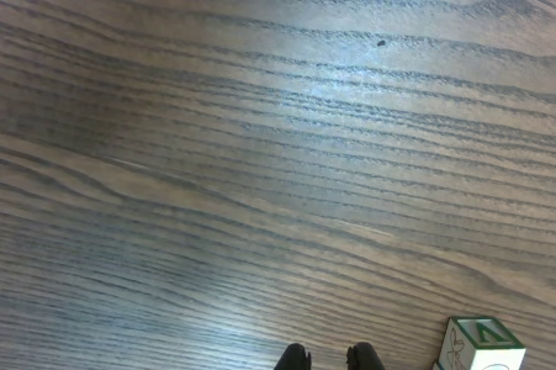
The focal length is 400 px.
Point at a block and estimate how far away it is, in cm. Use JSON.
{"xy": [482, 353], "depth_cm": 20.1}
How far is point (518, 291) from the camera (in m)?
0.230
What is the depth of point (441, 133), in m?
0.188
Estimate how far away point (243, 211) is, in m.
0.183
